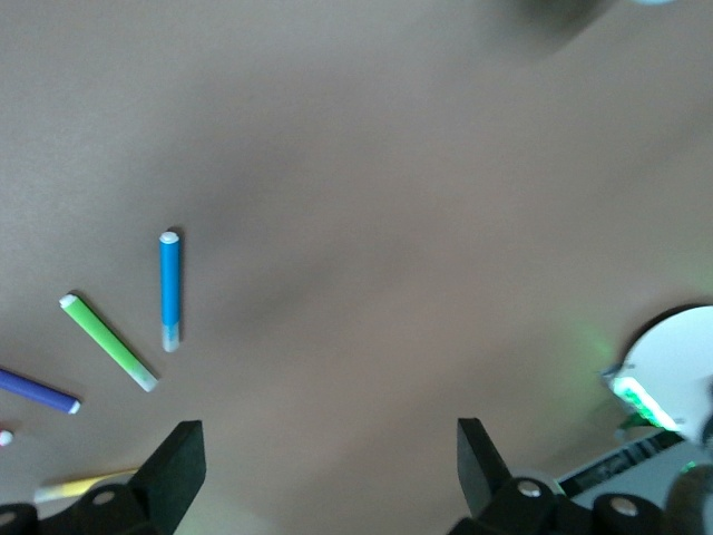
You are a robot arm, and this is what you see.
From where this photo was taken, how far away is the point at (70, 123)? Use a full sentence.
The distance between the lens and the point at (70, 123) is 0.325 metres.
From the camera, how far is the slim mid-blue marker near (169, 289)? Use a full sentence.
The slim mid-blue marker near (169, 289) has a depth from the camera of 0.398 metres.
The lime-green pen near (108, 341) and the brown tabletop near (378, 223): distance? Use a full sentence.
The direct distance between the lime-green pen near (108, 341) and the brown tabletop near (378, 223) works out to 0.289 metres.
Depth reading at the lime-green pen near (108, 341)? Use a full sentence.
Relative to the camera, the lime-green pen near (108, 341) sits at a depth of 0.422 metres.
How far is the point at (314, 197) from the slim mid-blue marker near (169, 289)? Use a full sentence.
A string stretched from the point at (314, 197) to the slim mid-blue marker near (169, 289) would measure 0.160 metres.
